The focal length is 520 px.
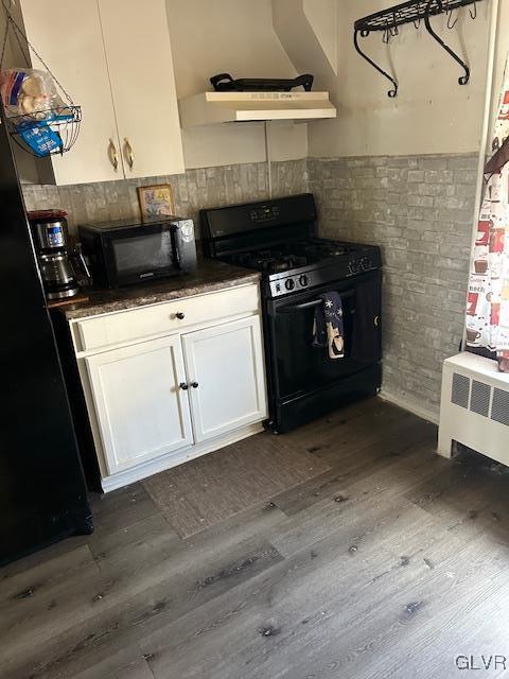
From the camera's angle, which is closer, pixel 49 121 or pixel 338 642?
pixel 338 642

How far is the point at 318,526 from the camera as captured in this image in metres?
2.17

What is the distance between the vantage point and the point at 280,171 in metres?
3.26

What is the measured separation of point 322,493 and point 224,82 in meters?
2.20

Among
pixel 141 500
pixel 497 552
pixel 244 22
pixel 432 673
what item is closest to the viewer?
pixel 432 673

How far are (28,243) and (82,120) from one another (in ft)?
2.64

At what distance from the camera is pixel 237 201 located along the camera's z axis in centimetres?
314

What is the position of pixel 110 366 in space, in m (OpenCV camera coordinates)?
(-0.63, 0.12, 2.27)

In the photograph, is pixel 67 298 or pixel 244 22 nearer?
pixel 67 298

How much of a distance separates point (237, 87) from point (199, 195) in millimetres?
619

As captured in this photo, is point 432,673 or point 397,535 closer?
point 432,673

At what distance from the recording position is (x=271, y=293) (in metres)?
2.57

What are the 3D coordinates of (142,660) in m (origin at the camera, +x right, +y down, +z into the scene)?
(-0.36, 1.03, 1.66)

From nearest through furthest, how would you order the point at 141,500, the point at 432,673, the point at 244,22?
the point at 432,673
the point at 141,500
the point at 244,22

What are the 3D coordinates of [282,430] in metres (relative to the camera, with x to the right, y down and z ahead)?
(0.15, 0.50, 2.84)

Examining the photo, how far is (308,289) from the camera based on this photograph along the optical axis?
2680mm

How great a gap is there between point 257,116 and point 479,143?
40.4 inches

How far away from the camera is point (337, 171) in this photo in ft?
10.2

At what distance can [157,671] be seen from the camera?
1623 mm

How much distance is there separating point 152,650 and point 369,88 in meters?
2.75

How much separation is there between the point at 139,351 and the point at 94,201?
90 cm

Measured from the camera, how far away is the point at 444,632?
1.67 metres

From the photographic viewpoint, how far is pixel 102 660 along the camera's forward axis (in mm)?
1673
